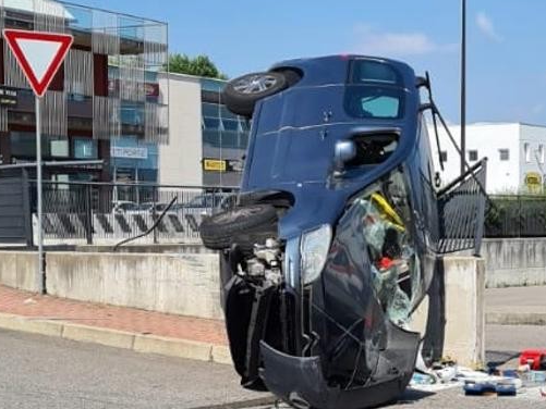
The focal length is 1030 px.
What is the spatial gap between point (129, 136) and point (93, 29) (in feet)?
18.7

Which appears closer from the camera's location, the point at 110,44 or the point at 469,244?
the point at 469,244

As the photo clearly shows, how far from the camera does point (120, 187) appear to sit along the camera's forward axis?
60.0 ft

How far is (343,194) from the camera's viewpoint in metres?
7.90

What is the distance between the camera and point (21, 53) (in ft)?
45.0

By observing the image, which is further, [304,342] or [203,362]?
[203,362]

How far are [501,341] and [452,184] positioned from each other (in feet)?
12.4

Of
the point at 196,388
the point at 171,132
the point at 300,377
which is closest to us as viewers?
the point at 300,377

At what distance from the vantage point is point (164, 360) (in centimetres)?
1042

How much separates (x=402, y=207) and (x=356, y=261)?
3.24 feet

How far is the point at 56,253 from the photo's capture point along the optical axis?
14833 millimetres

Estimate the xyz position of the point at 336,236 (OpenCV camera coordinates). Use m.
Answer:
(0.46, 0.24, 7.58)

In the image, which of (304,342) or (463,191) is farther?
(463,191)

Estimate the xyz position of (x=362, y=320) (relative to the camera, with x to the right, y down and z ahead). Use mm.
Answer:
(669, 870, 7704)

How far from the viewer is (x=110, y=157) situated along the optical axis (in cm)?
5108

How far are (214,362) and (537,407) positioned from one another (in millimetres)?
3423

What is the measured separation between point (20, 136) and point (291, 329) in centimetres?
4154

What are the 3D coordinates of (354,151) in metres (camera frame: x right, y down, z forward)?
(0.66, -0.43, 8.28)

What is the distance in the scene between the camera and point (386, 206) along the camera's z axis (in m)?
8.19

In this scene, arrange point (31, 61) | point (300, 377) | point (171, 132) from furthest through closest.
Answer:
point (171, 132) → point (31, 61) → point (300, 377)

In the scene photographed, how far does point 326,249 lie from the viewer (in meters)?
7.47

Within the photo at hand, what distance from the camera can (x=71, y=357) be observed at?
10.5 m

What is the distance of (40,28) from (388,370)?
1538 inches
